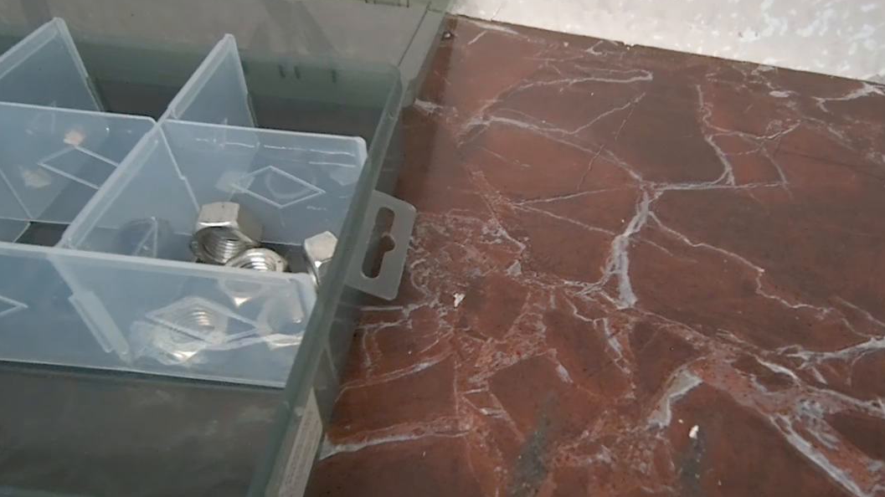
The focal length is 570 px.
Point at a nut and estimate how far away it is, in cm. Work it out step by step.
Location: (228, 231)
Opposite edges: (190, 247), (251, 213)
Size in the image = √((251 - 190)² + (247 - 213)²) = 70 px
Physical size ≈ 2.6 cm
Depth = focal length × physical size / size in the image = 570 × 2.6 / 70 = 21.2 cm
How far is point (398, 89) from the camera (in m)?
0.242
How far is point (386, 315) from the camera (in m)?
0.226
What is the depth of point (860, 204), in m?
0.300
